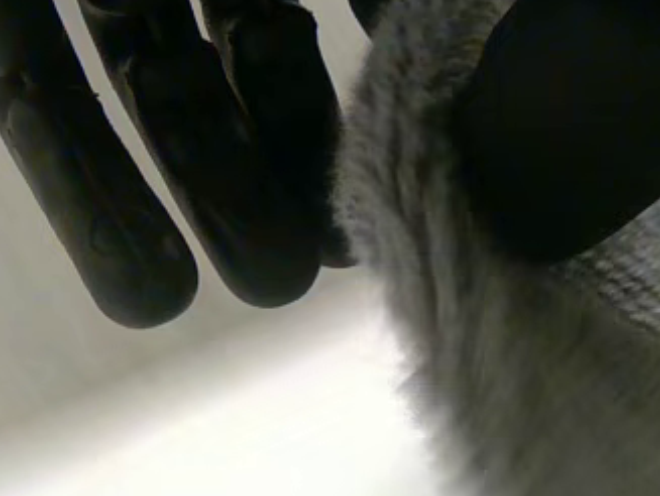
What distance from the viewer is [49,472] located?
1.350 ft

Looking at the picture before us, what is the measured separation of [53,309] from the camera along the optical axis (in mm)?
571

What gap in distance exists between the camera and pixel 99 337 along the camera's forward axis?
0.586 m

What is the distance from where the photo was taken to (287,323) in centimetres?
53.8

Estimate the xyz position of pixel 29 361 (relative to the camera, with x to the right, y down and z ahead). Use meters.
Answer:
(-0.214, 0.082, 0.565)

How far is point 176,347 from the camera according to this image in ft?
1.838

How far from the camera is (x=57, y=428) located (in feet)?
1.553

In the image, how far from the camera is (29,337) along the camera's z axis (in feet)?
1.853

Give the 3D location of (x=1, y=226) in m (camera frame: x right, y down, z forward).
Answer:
(-0.225, -0.014, 0.551)

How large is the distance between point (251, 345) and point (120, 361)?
0.114m

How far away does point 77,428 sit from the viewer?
464 mm

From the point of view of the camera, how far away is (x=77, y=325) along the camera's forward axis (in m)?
0.580

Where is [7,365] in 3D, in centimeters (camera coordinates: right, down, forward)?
(-22.7, 8.4, 55.9)
